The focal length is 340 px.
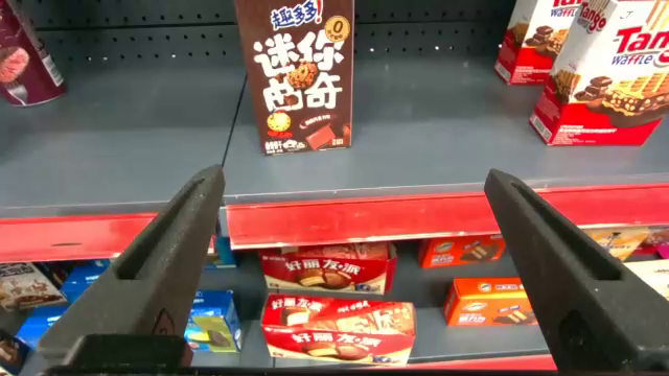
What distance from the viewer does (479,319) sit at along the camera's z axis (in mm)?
598

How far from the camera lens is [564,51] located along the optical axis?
1.034 feet

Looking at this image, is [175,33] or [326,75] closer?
[326,75]

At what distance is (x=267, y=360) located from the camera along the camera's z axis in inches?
22.34

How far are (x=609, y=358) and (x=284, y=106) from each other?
0.272 meters

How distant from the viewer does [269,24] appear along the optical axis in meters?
0.253

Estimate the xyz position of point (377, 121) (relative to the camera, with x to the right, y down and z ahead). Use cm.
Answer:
(4.8, -7.1, 37.6)

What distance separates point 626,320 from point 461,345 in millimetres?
607

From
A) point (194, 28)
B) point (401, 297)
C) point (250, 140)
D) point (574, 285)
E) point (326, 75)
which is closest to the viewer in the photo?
point (574, 285)

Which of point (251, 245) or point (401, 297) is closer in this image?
point (251, 245)

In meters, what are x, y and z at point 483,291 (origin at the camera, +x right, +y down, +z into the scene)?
(0.248, 0.175, 0.562)

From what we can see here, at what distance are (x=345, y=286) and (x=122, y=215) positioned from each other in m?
0.444

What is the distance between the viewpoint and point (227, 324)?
1.717 feet

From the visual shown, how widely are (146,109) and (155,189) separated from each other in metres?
0.154

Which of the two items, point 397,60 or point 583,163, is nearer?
point 583,163

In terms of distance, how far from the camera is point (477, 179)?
0.309 metres

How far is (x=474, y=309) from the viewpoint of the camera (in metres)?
0.579

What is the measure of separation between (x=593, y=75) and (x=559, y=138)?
0.210 feet

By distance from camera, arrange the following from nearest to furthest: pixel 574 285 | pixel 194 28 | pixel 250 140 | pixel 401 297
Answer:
pixel 574 285
pixel 250 140
pixel 194 28
pixel 401 297

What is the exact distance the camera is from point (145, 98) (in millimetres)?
425

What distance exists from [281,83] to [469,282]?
0.471 meters

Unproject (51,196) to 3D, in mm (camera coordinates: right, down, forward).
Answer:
(-252, 9, 301)

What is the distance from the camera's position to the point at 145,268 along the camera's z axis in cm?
8.0
